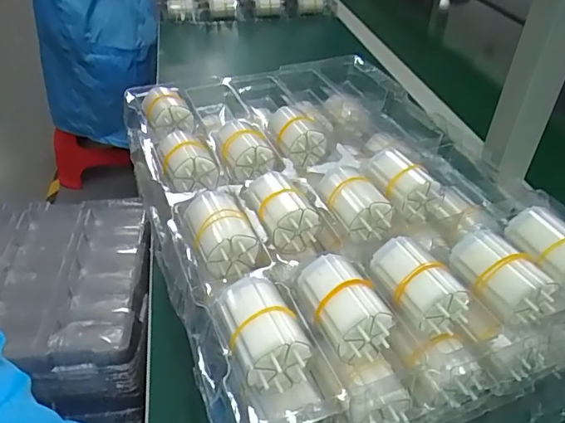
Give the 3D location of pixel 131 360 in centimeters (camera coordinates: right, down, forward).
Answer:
(-18.2, 18.0, 57.5)

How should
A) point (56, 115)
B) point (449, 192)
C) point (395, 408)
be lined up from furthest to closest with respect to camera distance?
point (56, 115)
point (449, 192)
point (395, 408)

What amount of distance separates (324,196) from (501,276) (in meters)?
0.14

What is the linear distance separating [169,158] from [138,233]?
0.39 meters

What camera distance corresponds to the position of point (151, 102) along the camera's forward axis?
0.46 m

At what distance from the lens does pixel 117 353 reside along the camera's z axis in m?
0.57

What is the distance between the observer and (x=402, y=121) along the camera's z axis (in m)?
0.52

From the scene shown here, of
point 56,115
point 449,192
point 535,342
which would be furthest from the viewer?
point 56,115

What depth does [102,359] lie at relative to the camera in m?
0.57

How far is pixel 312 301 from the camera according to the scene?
288mm

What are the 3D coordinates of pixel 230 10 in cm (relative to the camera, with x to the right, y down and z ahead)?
(-12.3, -47.7, 113.1)

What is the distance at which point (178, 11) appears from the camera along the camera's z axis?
1087 mm

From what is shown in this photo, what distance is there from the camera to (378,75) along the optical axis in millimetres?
557

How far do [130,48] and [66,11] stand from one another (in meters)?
0.21

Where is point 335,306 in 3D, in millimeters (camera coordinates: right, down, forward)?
(30, 54, 272)

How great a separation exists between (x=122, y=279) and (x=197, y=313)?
432 millimetres

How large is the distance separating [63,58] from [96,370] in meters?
1.33

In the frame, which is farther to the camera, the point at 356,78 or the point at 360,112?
the point at 356,78

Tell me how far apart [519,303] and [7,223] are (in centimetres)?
74.0

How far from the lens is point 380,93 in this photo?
0.55 meters

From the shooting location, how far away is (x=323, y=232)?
37.6cm

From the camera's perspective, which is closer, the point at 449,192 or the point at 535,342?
the point at 535,342

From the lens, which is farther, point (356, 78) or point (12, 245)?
point (12, 245)
